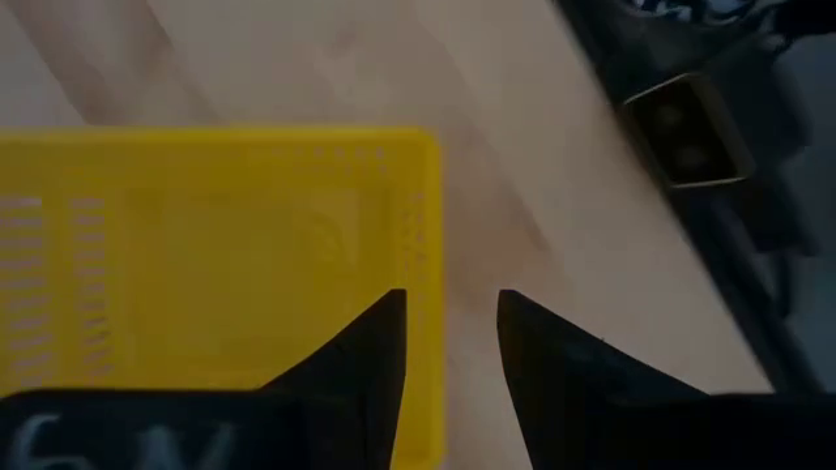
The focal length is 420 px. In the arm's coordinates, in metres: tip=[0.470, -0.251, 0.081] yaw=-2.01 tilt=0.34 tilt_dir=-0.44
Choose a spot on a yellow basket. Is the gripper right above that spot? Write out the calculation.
Yellow basket: at (204, 243)
Where the gripper would land: (444, 280)
Offset right in the image ≈ -0.104 m
Offset up in the image ≈ 0.016 m
Image right, in the arm's axes = (cos(yaw), sin(yaw)) = (cos(-2.01), sin(-2.01)) = (-0.425, -0.905)
Image up, in the arm's axes = (-sin(yaw), cos(yaw)) = (0.905, -0.425)
Move = offset right × image right + offset up × image up = -0.104 × (-0.425, -0.905) + 0.016 × (0.905, -0.425) = (0.059, 0.087) m
Target = tip + move = (0.470, -0.251) + (0.059, 0.087) = (0.529, -0.164) m
Length of the move = √(0.059² + 0.087²) = 0.105 m
Lined up (within 0.02 m)? 0.105 ≥ 0.02, so no
